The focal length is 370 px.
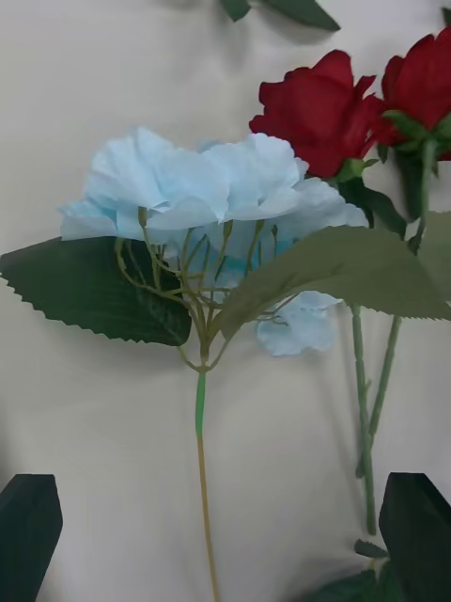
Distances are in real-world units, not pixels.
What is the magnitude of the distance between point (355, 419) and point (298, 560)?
103 millimetres

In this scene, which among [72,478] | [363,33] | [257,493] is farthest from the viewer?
[363,33]

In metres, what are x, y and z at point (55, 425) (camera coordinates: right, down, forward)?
(-0.095, 0.071, 0.208)

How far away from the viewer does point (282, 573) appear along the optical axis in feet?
0.793

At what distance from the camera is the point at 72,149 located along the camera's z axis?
0.224 metres

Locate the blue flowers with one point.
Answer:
(202, 202)

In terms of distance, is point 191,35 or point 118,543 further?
point 191,35

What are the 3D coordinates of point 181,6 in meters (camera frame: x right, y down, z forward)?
(-0.029, -0.207, 0.256)

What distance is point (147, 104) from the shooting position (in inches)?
9.50

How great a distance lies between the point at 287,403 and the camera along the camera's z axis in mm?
254

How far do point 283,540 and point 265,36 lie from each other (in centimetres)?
36.1

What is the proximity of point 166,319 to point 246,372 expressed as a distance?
77 millimetres

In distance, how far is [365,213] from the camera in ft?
0.923

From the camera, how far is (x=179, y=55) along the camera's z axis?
25.2 cm

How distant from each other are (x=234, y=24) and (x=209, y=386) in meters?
0.260

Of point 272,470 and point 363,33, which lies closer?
point 272,470

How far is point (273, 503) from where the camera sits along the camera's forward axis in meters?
0.244

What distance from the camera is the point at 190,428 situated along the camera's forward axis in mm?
231
